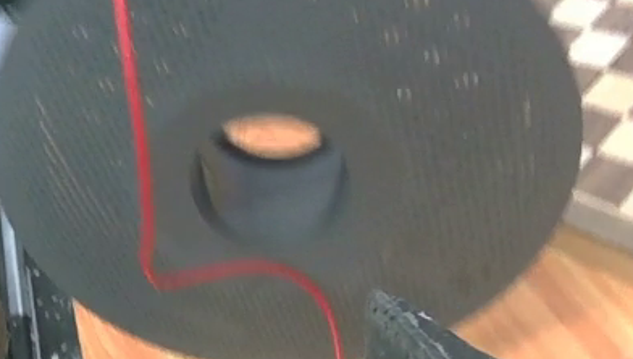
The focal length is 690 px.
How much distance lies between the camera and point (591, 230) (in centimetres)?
37.7

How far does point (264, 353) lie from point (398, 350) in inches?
7.02

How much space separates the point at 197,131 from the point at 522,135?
0.100 metres

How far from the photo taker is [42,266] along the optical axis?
0.809ft

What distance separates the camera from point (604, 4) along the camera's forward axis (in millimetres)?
496

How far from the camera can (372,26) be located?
0.660 ft

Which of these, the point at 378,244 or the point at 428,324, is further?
the point at 378,244

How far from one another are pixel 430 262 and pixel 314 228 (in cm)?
4.4

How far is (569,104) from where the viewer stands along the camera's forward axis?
0.222 meters

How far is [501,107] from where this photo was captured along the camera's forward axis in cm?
22.0

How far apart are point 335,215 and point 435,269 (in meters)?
0.043

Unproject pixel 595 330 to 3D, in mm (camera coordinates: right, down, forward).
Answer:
(137, 76, 367)

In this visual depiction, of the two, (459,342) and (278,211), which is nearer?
(459,342)

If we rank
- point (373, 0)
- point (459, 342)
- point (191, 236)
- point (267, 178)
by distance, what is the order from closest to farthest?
1. point (459, 342)
2. point (373, 0)
3. point (191, 236)
4. point (267, 178)

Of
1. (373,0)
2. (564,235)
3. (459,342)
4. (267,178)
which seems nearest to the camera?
(459,342)

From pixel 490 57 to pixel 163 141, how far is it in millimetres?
100

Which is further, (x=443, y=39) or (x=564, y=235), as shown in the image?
(x=564, y=235)

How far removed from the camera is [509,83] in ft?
0.708

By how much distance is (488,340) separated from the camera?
37.5 cm

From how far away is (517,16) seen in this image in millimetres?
204

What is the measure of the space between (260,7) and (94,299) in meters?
0.135

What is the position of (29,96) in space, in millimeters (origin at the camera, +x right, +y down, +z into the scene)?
(-88, -26, 205)

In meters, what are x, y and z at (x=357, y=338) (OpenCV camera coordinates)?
(0.016, 0.065, 0.283)
